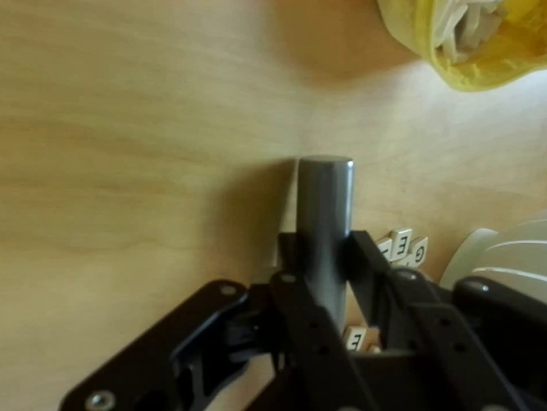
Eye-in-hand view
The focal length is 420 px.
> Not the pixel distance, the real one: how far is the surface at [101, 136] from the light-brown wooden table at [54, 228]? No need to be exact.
3 cm
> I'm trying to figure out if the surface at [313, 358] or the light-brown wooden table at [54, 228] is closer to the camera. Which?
The surface at [313, 358]
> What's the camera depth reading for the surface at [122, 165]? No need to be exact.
12 cm
